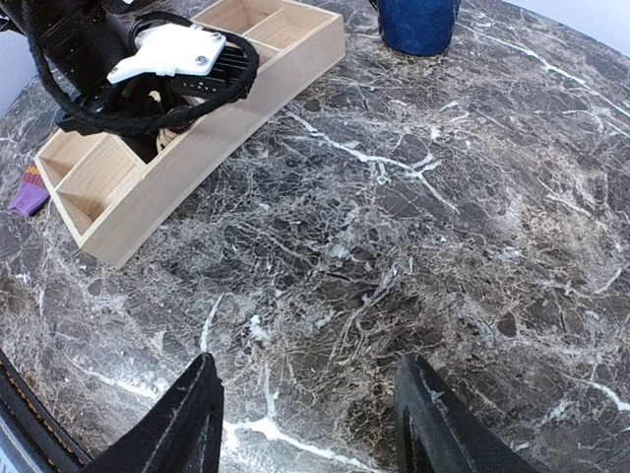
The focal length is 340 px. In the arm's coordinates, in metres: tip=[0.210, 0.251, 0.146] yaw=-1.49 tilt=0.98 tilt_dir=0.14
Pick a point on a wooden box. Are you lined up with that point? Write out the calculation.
Wooden box: at (103, 171)
Where the gripper would land if lowered straight down: (331, 362)
Error right in the picture ≈ -0.199 m
Error up in the picture ≈ 0.150 m
Picture right, in the arm's axes = (cos(yaw), sin(yaw)) = (cos(-1.49), sin(-1.49)) = (0.081, -0.997)
Picture up, in the arm's axes = (-sin(yaw), cos(yaw)) = (0.997, 0.081)
Move = error right · picture right + error up · picture up = -0.199 · (0.081, -0.997) + 0.150 · (0.997, 0.081) = (0.133, 0.211) m
New position = tip + move = (0.210, 0.251) + (0.133, 0.211) = (0.343, 0.462) m
Distance to move = √(0.133² + 0.211²) = 0.249 m
Lined up (within 0.02 m)? 0.249 ≥ 0.02, so no
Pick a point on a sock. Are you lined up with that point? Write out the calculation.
Sock: at (31, 196)
Where the gripper would land if lowered straight down: (331, 362)
Error right in the picture ≈ -0.347 m
Error up in the picture ≈ 0.155 m
Picture right, in the arm's axes = (cos(yaw), sin(yaw)) = (cos(-1.49), sin(-1.49)) = (0.081, -0.997)
Picture up, in the arm's axes = (-sin(yaw), cos(yaw)) = (0.997, 0.081)
Move = error right · picture right + error up · picture up = -0.347 · (0.081, -0.997) + 0.155 · (0.997, 0.081) = (0.126, 0.359) m
New position = tip + move = (0.210, 0.251) + (0.126, 0.359) = (0.336, 0.610) m
Distance to move = √(0.126² + 0.359²) = 0.380 m
Lined up (within 0.02 m)? 0.380 ≥ 0.02, so no
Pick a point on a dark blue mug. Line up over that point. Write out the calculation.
Dark blue mug: at (414, 27)
Where the gripper would land if lowered straight down: (331, 362)
Error right in the picture ≈ 0.094 m
Error up in the picture ≈ 0.292 m
Picture right, in the arm's axes = (cos(yaw), sin(yaw)) = (cos(-1.49), sin(-1.49)) = (0.081, -0.997)
Picture up, in the arm's axes = (-sin(yaw), cos(yaw)) = (0.997, 0.081)
Move = error right · picture right + error up · picture up = 0.094 · (0.081, -0.997) + 0.292 · (0.997, 0.081) = (0.299, -0.070) m
New position = tip + move = (0.210, 0.251) + (0.299, -0.070) = (0.509, 0.181) m
Distance to move = √(0.299² + (-0.070)²) = 0.307 m
Lined up already (within 0.02 m)? 0.307 ≥ 0.02, so no
